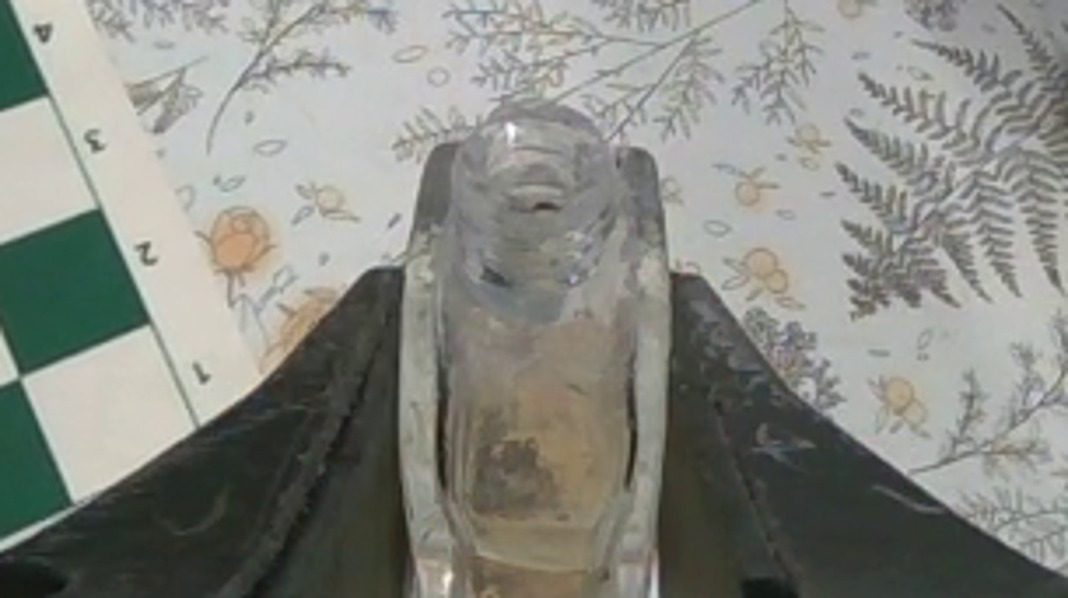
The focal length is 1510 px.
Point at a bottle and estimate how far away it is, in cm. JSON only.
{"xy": [534, 250], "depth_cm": 11.5}
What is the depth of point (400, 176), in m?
0.46
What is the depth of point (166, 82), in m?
0.45
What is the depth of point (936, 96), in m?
0.53
